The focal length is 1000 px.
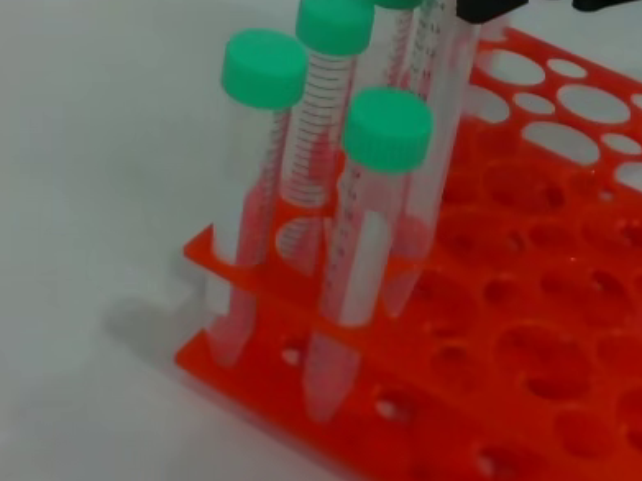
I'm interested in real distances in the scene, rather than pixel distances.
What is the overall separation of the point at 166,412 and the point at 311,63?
11.4 cm

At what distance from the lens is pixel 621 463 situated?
0.25 meters

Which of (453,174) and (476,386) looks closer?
(476,386)

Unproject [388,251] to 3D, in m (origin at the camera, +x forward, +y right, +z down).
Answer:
(0.261, 0.018, 0.003)

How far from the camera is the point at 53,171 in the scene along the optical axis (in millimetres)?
383

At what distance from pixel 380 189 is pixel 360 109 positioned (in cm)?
2.0

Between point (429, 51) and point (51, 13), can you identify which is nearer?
point (429, 51)

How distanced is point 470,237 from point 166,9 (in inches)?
9.31

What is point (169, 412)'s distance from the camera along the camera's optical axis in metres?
0.30

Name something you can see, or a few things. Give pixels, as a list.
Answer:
- test tube [437,92]

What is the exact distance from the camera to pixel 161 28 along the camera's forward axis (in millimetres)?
477

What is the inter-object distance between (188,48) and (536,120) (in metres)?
0.17

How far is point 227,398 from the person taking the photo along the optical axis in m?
0.31

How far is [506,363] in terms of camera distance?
0.926ft

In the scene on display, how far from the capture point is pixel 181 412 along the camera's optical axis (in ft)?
1.00

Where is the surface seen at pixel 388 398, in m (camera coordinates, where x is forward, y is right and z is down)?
(0.312, 0.021, 0.050)

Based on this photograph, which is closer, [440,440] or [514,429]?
[514,429]

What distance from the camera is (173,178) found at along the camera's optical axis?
15.44 inches
